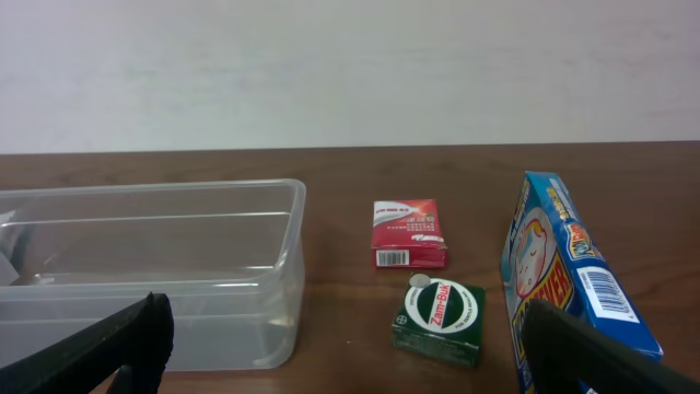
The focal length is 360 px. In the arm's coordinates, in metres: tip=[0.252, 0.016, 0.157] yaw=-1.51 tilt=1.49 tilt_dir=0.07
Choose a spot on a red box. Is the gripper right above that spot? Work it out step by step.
Red box: at (409, 246)
Where the gripper would land: below the picture
Error right in the picture ≈ 0.043 m
Error up in the picture ≈ 0.201 m
Picture right, in the arm's axes = (cos(yaw), sin(yaw)) = (cos(-1.51), sin(-1.51)) = (0.061, -0.998)
Picture up, in the arm's axes = (-sin(yaw), cos(yaw)) = (0.998, 0.061)
Move = error right × picture right + error up × picture up = 0.043 × (0.061, -0.998) + 0.201 × (0.998, 0.061) = (0.203, -0.031) m
Goal = tip + move = (0.252, 0.016) + (0.203, -0.031) = (0.455, -0.015) m
Distance to move = √(0.203² + (-0.031)²) = 0.205 m
Lined up (within 0.02 m)? 0.205 ≥ 0.02, so no
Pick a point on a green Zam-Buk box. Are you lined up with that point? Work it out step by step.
Green Zam-Buk box: at (435, 326)
Where the gripper would land: below the picture
Error right in the picture ≈ 0.050 m
Error up in the picture ≈ 0.114 m
Picture right, in the arm's axes = (cos(yaw), sin(yaw)) = (cos(-1.51), sin(-1.51)) = (0.061, -0.998)
Picture up, in the arm's axes = (-sin(yaw), cos(yaw)) = (0.998, 0.061)
Move = error right × picture right + error up × picture up = 0.050 × (0.061, -0.998) + 0.114 × (0.998, 0.061) = (0.117, -0.043) m
Goal = tip + move = (0.252, 0.016) + (0.117, -0.043) = (0.369, -0.027) m
Distance to move = √(0.117² + (-0.043)²) = 0.125 m
Lined up (within 0.02 m)? 0.125 ≥ 0.02, so no
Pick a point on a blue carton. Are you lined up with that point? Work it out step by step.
Blue carton: at (555, 269)
Where the gripper would land: below the picture
Error right in the picture ≈ 0.121 m
Error up in the picture ≈ 0.105 m
Picture right, in the arm's axes = (cos(yaw), sin(yaw)) = (cos(-1.51), sin(-1.51)) = (0.061, -0.998)
Picture up, in the arm's axes = (-sin(yaw), cos(yaw)) = (0.998, 0.061)
Move = error right × picture right + error up × picture up = 0.121 × (0.061, -0.998) + 0.105 × (0.998, 0.061) = (0.112, -0.114) m
Goal = tip + move = (0.252, 0.016) + (0.112, -0.114) = (0.364, -0.098) m
Distance to move = √(0.112² + (-0.114)²) = 0.160 m
Lined up (within 0.02 m)? 0.160 ≥ 0.02, so no
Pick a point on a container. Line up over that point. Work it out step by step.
Container: at (193, 241)
Where the gripper would land: below the picture
Error right in the picture ≈ -0.168 m
Error up in the picture ≈ 0.220 m
Picture right, in the arm's axes = (cos(yaw), sin(yaw)) = (cos(-1.51), sin(-1.51)) = (0.061, -0.998)
Picture up, in the arm's axes = (-sin(yaw), cos(yaw)) = (0.998, 0.061)
Move = error right × picture right + error up × picture up = -0.168 × (0.061, -0.998) + 0.220 × (0.998, 0.061) = (0.209, 0.181) m
Goal = tip + move = (0.252, 0.016) + (0.209, 0.181) = (0.461, 0.197) m
Distance to move = √(0.209² + 0.181²) = 0.276 m
Lined up before the move (within 0.02 m)? 0.276 ≥ 0.02, so no
